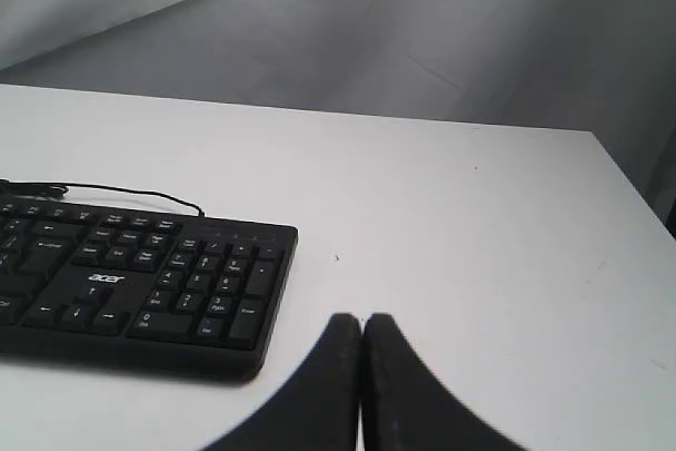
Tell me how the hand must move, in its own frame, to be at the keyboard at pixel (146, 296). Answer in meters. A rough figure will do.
The gripper should go 0.13m left, 0.09m down and 0.21m forward.
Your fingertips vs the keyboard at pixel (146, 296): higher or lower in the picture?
In the picture, the fingertips appear lower than the keyboard at pixel (146, 296).
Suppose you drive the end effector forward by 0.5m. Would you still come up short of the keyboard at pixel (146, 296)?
no
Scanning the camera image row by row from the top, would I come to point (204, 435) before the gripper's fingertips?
No.
